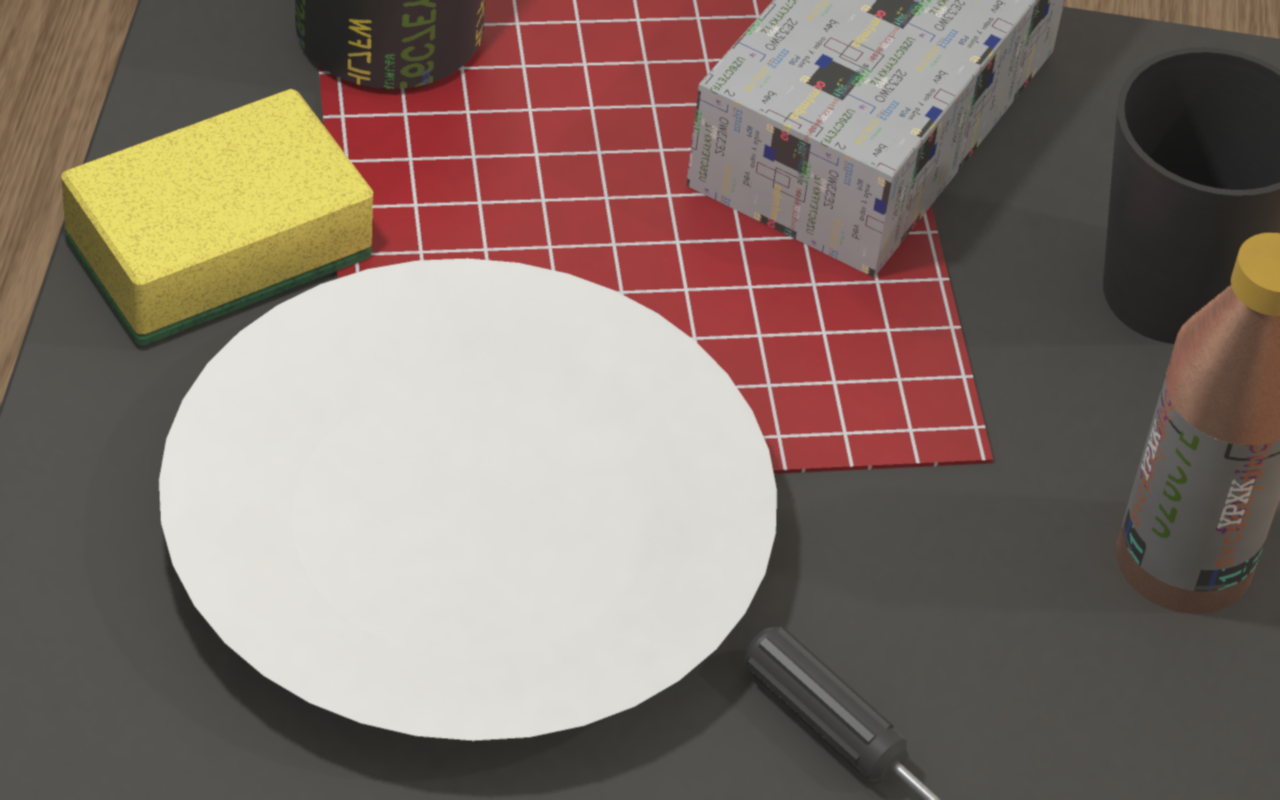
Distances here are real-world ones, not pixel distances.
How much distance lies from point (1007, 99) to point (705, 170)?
0.496 feet

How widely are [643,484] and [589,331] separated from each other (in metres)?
0.076

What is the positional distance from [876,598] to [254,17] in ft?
1.366

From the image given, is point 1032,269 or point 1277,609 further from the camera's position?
point 1032,269

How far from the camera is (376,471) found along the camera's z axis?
1.414m

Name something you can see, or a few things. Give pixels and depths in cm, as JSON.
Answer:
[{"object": "plate", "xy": [468, 499], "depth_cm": 140.8}, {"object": "sponge", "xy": [217, 216], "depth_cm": 144.8}]

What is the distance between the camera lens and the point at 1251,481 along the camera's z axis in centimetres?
134.4

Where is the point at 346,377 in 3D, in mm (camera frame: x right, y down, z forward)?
(-121, -9, 1439)

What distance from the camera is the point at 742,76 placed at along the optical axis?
1493mm

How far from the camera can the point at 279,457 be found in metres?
1.410

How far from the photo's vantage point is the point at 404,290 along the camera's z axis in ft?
4.781

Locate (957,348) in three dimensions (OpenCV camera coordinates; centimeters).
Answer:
(13.5, -2.2, 148.7)

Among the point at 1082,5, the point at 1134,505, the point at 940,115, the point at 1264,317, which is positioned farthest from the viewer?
the point at 1082,5

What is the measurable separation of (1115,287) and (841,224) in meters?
0.121

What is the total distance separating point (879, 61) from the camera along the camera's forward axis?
1505 millimetres

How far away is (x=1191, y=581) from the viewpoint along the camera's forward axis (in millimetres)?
1391

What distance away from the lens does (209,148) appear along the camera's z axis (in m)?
1.473

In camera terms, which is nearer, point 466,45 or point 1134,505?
point 1134,505
